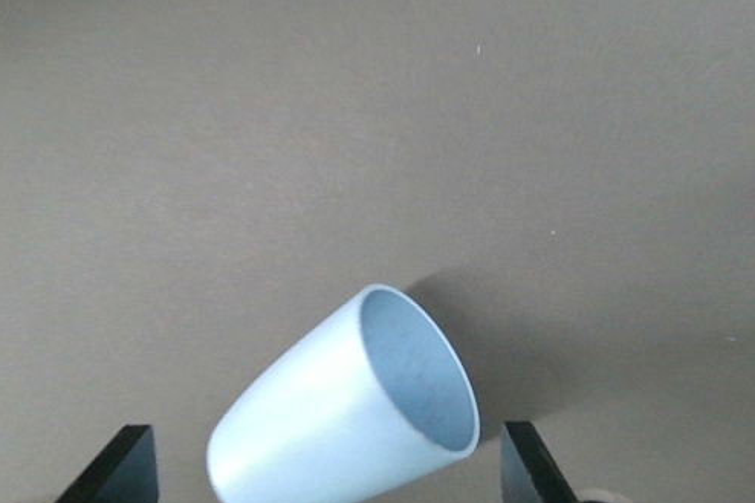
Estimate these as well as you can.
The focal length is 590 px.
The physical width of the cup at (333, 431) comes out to 6.2 cm.
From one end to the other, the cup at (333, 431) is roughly 11.1 cm.
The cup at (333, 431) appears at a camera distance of 20.5 cm.
